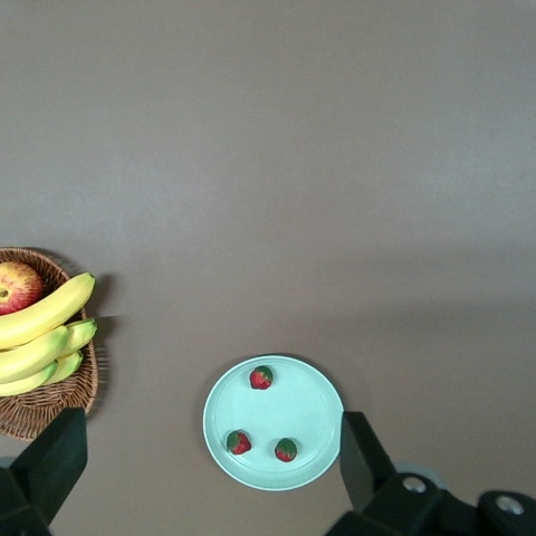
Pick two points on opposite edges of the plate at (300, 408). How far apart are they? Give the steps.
Physical size ~ 19.7 cm
Edge pixels: (265, 489), (279, 356)
Size in pixels = sqrt((279 - 265)**2 + (489 - 356)**2) = 134 px
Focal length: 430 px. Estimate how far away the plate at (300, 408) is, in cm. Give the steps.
Depth = focal length * physical size / size in pixels = 430 * 19.7 / 134 = 63.2 cm
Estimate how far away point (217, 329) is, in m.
0.620
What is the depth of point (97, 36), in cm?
58.4
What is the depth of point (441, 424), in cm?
61.6
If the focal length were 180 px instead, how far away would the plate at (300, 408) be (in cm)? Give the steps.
Depth = focal length * physical size / size in pixels = 180 * 19.7 / 134 = 26.5 cm
